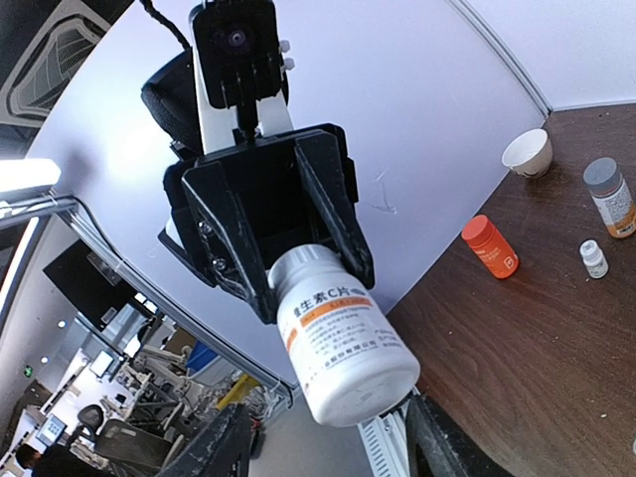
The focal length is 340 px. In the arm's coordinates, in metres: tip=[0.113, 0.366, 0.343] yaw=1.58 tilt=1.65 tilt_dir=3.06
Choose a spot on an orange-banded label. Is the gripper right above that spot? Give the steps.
Orange-banded label: at (334, 305)
Spot straight below the gripper: (328, 416)
Gap right in the image: about 0.025 m
Gap up in the image: about 0.012 m
Image right, in the arm's axes = (cos(yaw), sin(yaw)) = (cos(1.58), sin(1.58)) = (-0.009, 1.000)
Image up, in the arm's axes = (-sin(yaw), cos(yaw)) = (-1.000, -0.009)
Move = gap right * image right + gap up * image up = 0.025 * (-0.009, 1.000) + 0.012 * (-1.000, -0.009) = (-0.012, 0.025) m
New position = tip + move = (0.113, 0.366) + (-0.012, 0.025) = (0.101, 0.391) m
Distance to move = sqrt((-0.012)^2 + 0.025^2) = 0.028 m
Lined up (within 0.02 m)? 0.028 >= 0.02, so no
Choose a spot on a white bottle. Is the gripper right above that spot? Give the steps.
White bottle: at (592, 255)
Spot straight below the gripper: (328, 416)
Gap right in the image: about 0.200 m
Gap up in the image: about 0.242 m
Image right, in the arm's axes = (cos(yaw), sin(yaw)) = (cos(1.58), sin(1.58)) = (-0.009, 1.000)
Image up, in the arm's axes = (-sin(yaw), cos(yaw)) = (-1.000, -0.009)
Move = gap right * image right + gap up * image up = 0.200 * (-0.009, 1.000) + 0.242 * (-1.000, -0.009) = (-0.244, 0.198) m
New position = tip + move = (0.113, 0.366) + (-0.244, 0.198) = (-0.131, 0.564) m
Distance to move = sqrt((-0.244)^2 + 0.198^2) = 0.314 m
Lined up (within 0.02 m)? 0.314 >= 0.02, so no
